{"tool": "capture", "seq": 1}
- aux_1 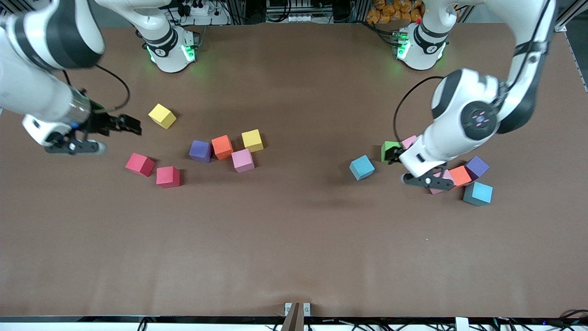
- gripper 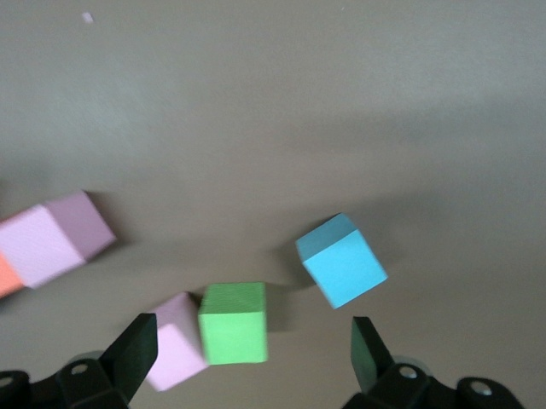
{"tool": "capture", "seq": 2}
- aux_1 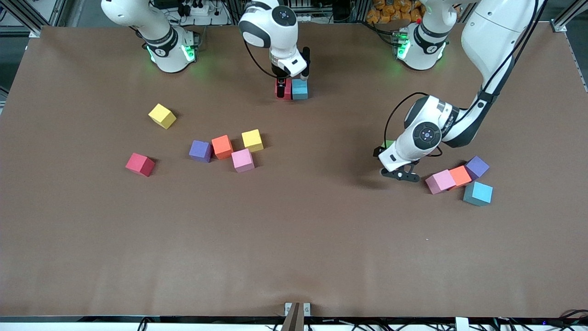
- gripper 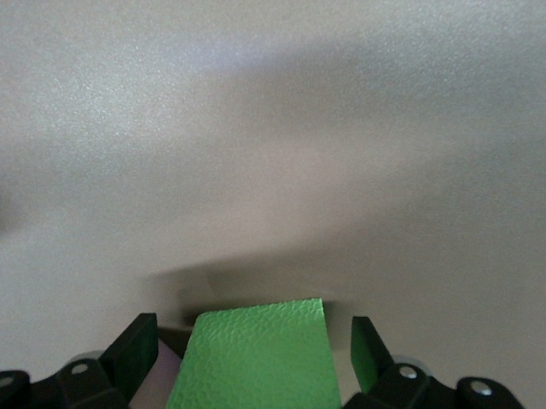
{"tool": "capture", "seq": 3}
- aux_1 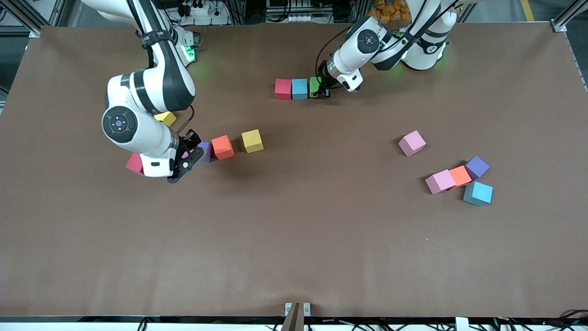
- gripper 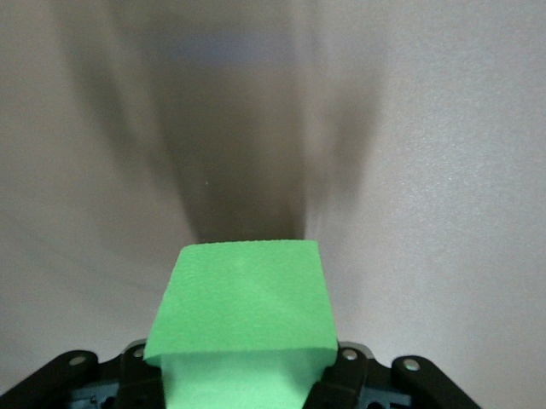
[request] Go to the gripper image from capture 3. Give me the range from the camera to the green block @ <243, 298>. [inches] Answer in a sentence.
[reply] From the lens, the green block @ <243, 298> is about 4.6 in away.
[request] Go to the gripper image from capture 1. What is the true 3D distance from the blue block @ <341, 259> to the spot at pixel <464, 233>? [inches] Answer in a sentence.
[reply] The distance separating the blue block @ <341, 259> and the spot at pixel <464, 233> is roughly 6.5 in.
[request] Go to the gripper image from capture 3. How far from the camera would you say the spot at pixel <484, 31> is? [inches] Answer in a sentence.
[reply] The spot at pixel <484, 31> is at a depth of 4.8 in.
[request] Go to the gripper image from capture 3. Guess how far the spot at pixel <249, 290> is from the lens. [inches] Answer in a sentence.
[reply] The picture puts the spot at pixel <249, 290> at a depth of 4.7 in.
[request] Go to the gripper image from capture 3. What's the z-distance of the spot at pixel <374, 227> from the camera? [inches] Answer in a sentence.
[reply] The range from the camera to the spot at pixel <374, 227> is 6.8 in.
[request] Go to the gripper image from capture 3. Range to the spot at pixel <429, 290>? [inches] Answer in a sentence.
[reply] The camera is separated from the spot at pixel <429, 290> by 7.3 in.
